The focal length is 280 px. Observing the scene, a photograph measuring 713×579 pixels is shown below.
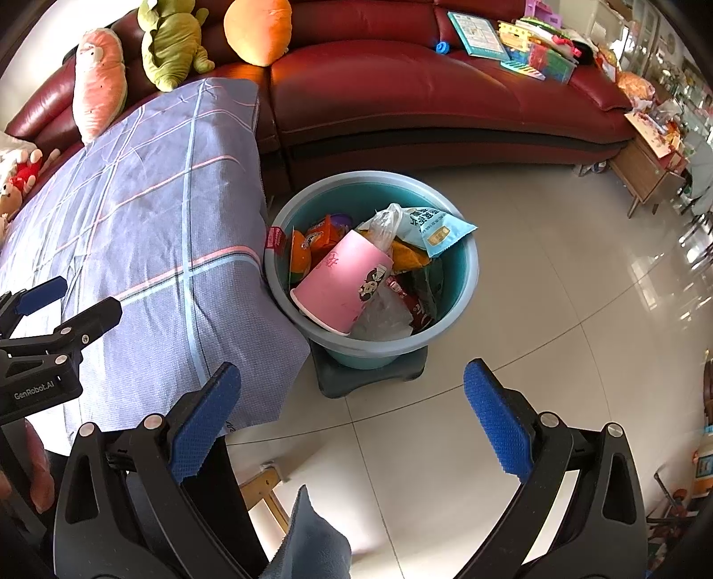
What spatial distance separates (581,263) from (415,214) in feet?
3.084

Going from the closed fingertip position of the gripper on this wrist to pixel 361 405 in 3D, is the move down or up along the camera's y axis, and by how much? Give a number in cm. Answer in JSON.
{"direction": "down", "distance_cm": 24.3}

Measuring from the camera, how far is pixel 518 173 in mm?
966

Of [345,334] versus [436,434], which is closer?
[345,334]

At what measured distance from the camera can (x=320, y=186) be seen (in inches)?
12.83

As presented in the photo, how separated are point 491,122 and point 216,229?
0.786 meters

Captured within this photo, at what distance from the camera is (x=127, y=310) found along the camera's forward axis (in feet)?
0.617

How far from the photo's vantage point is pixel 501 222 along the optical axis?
0.843 meters

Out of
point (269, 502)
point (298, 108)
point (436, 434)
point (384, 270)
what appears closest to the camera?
point (384, 270)

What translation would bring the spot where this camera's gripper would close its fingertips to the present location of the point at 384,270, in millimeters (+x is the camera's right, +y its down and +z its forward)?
(28, -53, 122)

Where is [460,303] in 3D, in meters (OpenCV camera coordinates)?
(0.106, 0.016, 0.254)

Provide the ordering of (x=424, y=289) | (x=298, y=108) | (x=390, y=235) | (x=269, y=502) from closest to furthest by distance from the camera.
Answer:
(x=390, y=235), (x=424, y=289), (x=269, y=502), (x=298, y=108)

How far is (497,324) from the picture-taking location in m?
0.690

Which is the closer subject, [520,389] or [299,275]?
[299,275]

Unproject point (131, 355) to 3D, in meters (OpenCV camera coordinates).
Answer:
(-0.187, 0.058, 0.171)

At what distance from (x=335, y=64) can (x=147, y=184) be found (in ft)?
1.951

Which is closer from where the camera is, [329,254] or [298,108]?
[329,254]

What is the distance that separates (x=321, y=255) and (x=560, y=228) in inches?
41.00

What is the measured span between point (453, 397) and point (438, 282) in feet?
1.349

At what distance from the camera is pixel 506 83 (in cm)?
59.6

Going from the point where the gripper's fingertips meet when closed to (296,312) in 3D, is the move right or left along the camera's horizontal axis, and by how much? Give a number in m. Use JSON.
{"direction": "left", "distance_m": 0.053}

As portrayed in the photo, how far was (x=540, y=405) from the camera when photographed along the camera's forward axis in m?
0.577

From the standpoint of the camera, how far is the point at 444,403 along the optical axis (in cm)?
60.4

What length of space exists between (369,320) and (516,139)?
85.8cm

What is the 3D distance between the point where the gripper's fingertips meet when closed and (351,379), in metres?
0.459

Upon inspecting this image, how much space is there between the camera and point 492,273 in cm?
75.8

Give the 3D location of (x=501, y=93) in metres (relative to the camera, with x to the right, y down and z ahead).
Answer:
(0.442, -0.577, 0.572)
